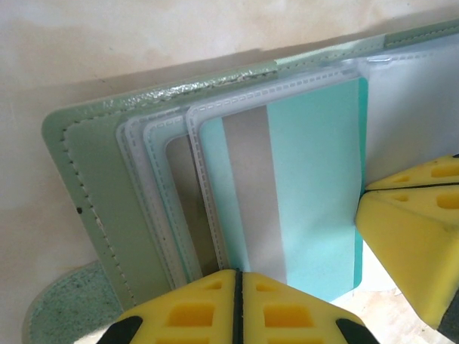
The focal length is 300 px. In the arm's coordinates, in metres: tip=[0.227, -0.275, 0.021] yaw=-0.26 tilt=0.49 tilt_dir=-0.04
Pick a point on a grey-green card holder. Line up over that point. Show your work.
Grey-green card holder: pixel (90, 191)
Going straight down, the gripper lands at: (226, 270)
Offset right in the picture ≈ -0.037 m
Offset up in the picture ≈ 0.037 m
Picture right, in the arm's axes = (cos(yaw), sin(yaw)) = (cos(-0.26), sin(-0.26)) = (0.966, -0.257)
Picture up, in the arm's axes = (-sin(yaw), cos(yaw)) = (0.257, 0.966)
Move = offset right × picture right + offset up × picture up = -0.037 × (0.966, -0.257) + 0.037 × (0.257, 0.966) = (-0.026, 0.045) m
Goal = tip + move = (0.227, -0.275) + (-0.026, 0.045) = (0.201, -0.230) m
Length of the move = √((-0.026)² + 0.045²) = 0.052 m
Already lined up (within 0.02 m)? 0.052 ≥ 0.02, so no
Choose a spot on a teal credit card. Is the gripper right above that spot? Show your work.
Teal credit card: pixel (317, 183)
Going straight down, the gripper lands at: (226, 270)
Offset right in the picture ≈ 0.028 m
Offset up in the picture ≈ 0.029 m
Picture right, in the arm's axes = (cos(yaw), sin(yaw)) = (cos(-0.26), sin(-0.26)) = (0.966, -0.257)
Picture up, in the arm's axes = (-sin(yaw), cos(yaw)) = (0.257, 0.966)
Move = offset right × picture right + offset up × picture up = 0.028 × (0.966, -0.257) + 0.029 × (0.257, 0.966) = (0.035, 0.021) m
Goal = tip + move = (0.227, -0.275) + (0.035, 0.021) = (0.262, -0.254) m
Length of the move = √(0.035² + 0.021²) = 0.041 m
Lined up (within 0.02 m)? 0.041 ≥ 0.02, so no
